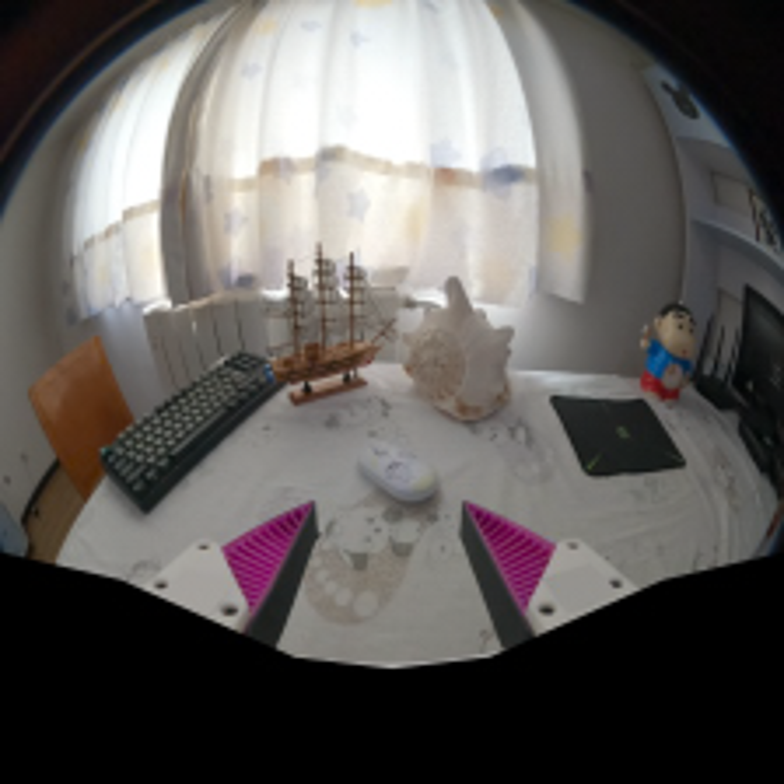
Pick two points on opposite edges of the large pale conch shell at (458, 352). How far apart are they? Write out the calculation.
Physical size ≈ 17.4 cm
Endpoints: (424, 320), (506, 397)
Size in pixels = √((506 - 424)² + (397 - 320)²) = 112 px
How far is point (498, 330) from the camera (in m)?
0.40
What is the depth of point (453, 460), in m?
0.37
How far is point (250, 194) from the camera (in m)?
0.64
